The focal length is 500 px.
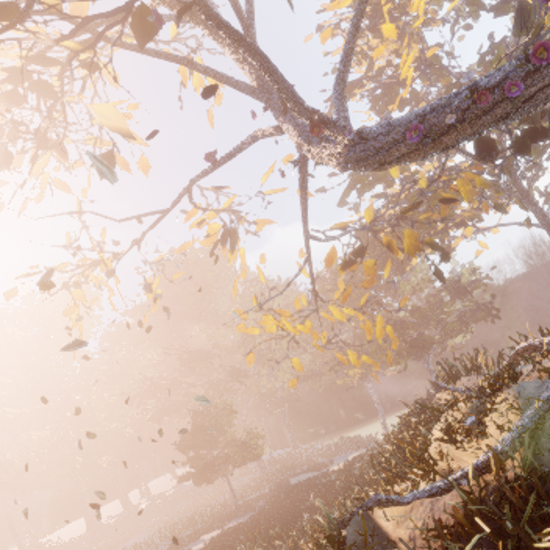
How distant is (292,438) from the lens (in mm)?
76208

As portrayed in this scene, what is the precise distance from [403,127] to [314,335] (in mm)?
10610

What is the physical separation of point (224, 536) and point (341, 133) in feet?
85.6

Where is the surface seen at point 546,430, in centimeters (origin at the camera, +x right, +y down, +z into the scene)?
(433, 249, 750)

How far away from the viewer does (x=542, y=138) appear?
51.0ft

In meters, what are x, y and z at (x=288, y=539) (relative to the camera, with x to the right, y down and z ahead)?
(0.58, 11.44, 19.94)

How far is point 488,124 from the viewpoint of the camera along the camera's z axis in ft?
31.7

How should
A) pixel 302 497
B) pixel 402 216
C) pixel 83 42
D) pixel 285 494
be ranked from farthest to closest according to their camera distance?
pixel 285 494 → pixel 302 497 → pixel 402 216 → pixel 83 42

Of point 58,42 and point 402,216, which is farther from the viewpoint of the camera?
point 402,216

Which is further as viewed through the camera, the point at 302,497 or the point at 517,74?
the point at 302,497

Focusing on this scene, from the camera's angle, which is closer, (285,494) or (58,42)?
(58,42)

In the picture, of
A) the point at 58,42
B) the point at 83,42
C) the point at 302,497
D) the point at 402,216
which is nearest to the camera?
the point at 58,42

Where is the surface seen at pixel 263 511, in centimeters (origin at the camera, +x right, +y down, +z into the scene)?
(-79, 1629, 3209)

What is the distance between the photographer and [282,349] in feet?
178

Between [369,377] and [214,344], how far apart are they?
73.1 feet

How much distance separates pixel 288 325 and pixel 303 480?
2563 centimetres

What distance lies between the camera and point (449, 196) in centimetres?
1880

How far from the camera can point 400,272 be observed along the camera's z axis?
4081 cm

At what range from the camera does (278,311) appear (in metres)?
20.2

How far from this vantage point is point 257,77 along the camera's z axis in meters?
14.8

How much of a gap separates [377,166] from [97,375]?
61620 mm

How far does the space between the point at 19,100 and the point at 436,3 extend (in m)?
29.4

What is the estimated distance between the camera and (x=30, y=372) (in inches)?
2645
